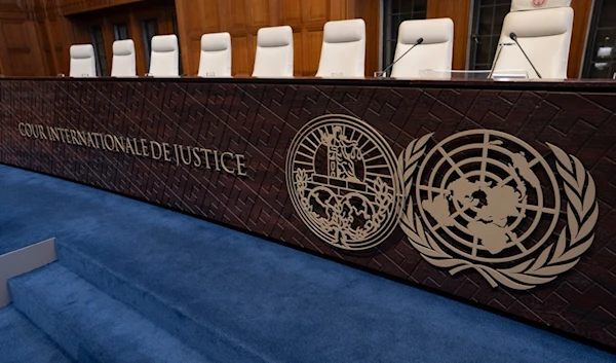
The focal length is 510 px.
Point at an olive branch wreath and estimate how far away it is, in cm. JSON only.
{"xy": [534, 265], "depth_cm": 192.5}
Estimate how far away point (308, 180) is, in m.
2.50
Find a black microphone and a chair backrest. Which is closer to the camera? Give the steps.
Black microphone: pixel (524, 52), depth ≈ 267.8 cm
Chair backrest: pixel (425, 50), depth ≈ 406.1 cm
Depths: 267.8 < 406.1
Closer to the camera: black microphone
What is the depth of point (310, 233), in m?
2.59
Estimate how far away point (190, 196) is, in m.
3.21
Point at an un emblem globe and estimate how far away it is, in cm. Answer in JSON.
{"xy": [488, 196], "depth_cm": 196.2}
